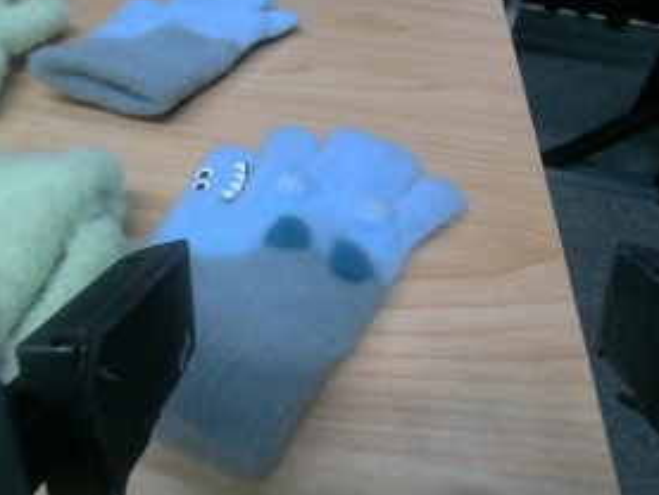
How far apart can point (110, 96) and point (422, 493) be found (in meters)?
0.177

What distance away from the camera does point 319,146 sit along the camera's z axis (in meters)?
0.195

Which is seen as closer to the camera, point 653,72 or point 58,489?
point 58,489

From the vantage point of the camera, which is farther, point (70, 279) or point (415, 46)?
point (415, 46)

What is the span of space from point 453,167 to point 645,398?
134mm

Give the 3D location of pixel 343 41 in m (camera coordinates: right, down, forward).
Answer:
(0.008, -0.108, 0.271)

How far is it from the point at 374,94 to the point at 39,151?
139mm

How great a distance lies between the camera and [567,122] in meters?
1.335

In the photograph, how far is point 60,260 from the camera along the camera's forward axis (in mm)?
125

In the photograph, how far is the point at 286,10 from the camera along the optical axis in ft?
0.886

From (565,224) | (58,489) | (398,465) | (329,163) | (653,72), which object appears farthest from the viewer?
(653,72)

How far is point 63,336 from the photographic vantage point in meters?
0.063

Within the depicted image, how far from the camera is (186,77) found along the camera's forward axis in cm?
20.6

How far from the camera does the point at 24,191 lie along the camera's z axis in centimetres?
13.0

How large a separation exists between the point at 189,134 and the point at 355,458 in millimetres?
139

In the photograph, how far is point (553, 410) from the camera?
13.2 centimetres

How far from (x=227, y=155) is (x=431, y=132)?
87mm

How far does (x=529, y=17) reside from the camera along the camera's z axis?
6.026 ft

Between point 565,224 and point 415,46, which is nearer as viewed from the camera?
point 415,46

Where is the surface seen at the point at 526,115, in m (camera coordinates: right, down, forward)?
(0.090, -0.060, 0.233)

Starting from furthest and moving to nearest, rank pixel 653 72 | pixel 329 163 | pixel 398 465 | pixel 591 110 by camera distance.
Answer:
pixel 591 110
pixel 653 72
pixel 329 163
pixel 398 465

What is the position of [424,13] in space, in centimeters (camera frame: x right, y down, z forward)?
(5.7, -14.0, 30.7)

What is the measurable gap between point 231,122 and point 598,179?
118.9 centimetres
